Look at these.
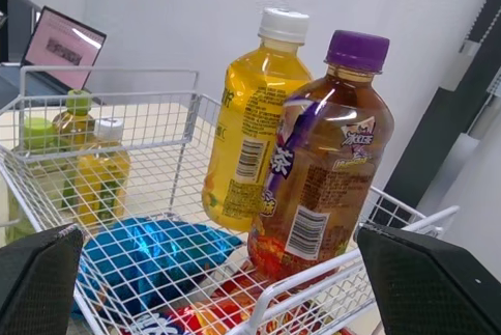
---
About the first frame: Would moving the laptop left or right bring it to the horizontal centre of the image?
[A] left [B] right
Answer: B
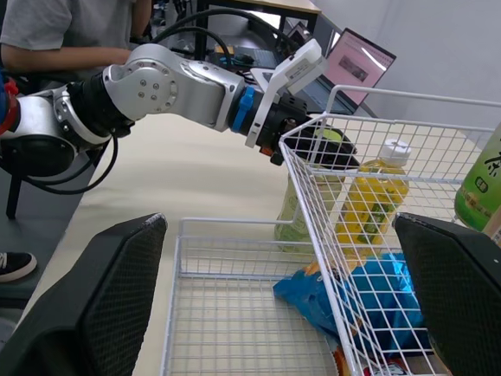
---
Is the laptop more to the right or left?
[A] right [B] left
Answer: A
